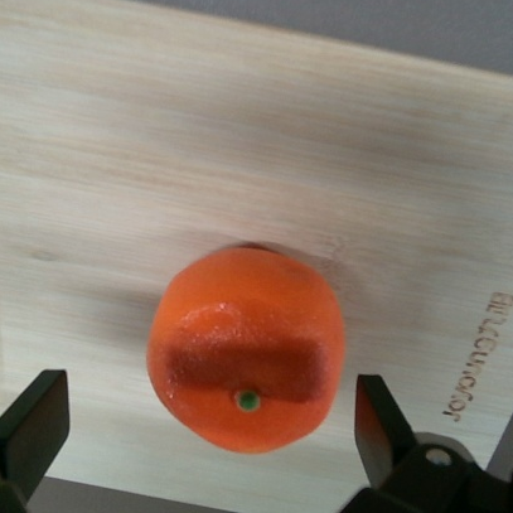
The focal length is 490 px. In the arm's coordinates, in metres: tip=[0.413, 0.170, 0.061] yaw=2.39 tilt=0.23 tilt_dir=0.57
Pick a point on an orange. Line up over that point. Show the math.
Orange: pixel (246, 345)
Where the gripper would land: (213, 396)
Error right in the picture: about 0.011 m
Error up in the picture: about 0.019 m
Picture right, in the arm's axes = (cos(yaw), sin(yaw)) = (cos(2.39), sin(2.39)) = (-0.731, 0.683)
Picture up, in the arm's axes = (-sin(yaw), cos(yaw)) = (-0.683, -0.731)
Move = error right * picture right + error up * picture up = 0.011 * (-0.731, 0.683) + 0.019 * (-0.683, -0.731) = (-0.021, -0.006) m
Goal = tip + move = (0.413, 0.170) + (-0.021, -0.006) = (0.392, 0.164) m
Distance to move = sqrt((-0.021)^2 + (-0.006)^2) = 0.022 m
Already lined up (within 0.02 m)? 0.022 >= 0.02, so no
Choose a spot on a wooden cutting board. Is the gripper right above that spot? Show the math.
Wooden cutting board: pixel (140, 138)
Where the gripper would land: (213, 396)
Error right in the picture: about -0.031 m
Error up in the picture: about 0.080 m
Picture right, in the arm's axes = (cos(yaw), sin(yaw)) = (cos(2.39), sin(2.39)) = (-0.731, 0.683)
Picture up, in the arm's axes = (-sin(yaw), cos(yaw)) = (-0.683, -0.731)
Move = error right * picture right + error up * picture up = -0.031 * (-0.731, 0.683) + 0.080 * (-0.683, -0.731) = (-0.032, -0.080) m
Goal = tip + move = (0.413, 0.170) + (-0.032, -0.080) = (0.381, 0.090) m
Distance to move = sqrt((-0.032)^2 + (-0.080)^2) = 0.086 m
Lined up (within 0.02 m)? 0.086 >= 0.02, so no
